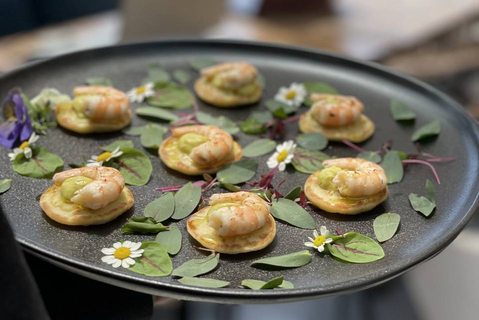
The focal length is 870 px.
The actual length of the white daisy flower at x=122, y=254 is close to 23 millimeters.
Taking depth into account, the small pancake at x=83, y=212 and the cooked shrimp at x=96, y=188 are 17 millimeters apart.
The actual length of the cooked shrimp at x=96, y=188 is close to 40 millimeters.
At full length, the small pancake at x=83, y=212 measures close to 50 millimeters.
